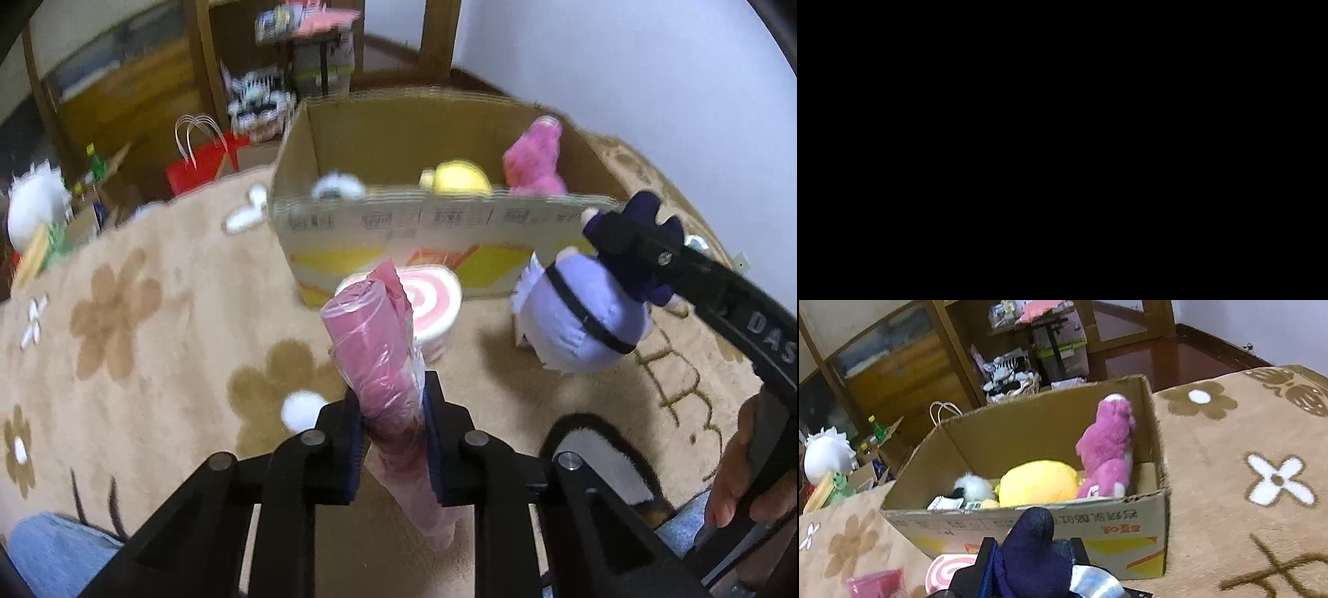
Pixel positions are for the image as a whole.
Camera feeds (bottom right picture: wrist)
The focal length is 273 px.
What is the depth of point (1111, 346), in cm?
179.5
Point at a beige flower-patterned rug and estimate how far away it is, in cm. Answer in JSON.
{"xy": [1253, 537], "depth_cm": 17.7}
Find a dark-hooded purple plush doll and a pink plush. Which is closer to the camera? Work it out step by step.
Dark-hooded purple plush doll: pixel (1038, 580), depth: about 8.8 cm
Pink plush: pixel (1110, 449), depth: about 20.9 cm
Comparison: 8.8 < 20.9
Closer: dark-hooded purple plush doll
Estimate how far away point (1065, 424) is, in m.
0.28
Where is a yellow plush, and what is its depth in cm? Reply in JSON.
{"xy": [1038, 481], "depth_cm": 24.3}
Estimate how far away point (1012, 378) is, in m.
1.22
